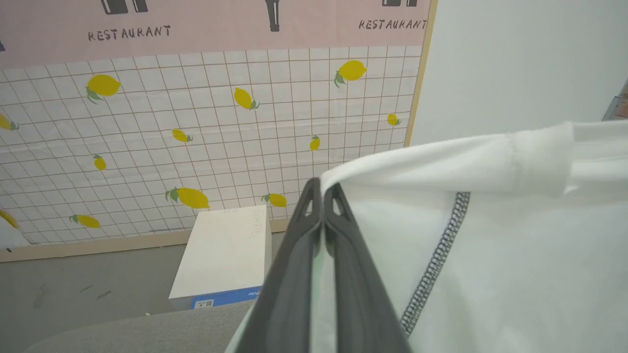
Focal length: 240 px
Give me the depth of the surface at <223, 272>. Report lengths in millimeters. 600 mm
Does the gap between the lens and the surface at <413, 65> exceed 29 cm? yes
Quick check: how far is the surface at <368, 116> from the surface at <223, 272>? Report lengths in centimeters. 57.5 cm
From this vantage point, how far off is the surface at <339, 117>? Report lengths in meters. 0.680 m
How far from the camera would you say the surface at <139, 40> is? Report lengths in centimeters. 50.2 cm
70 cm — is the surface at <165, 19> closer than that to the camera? yes
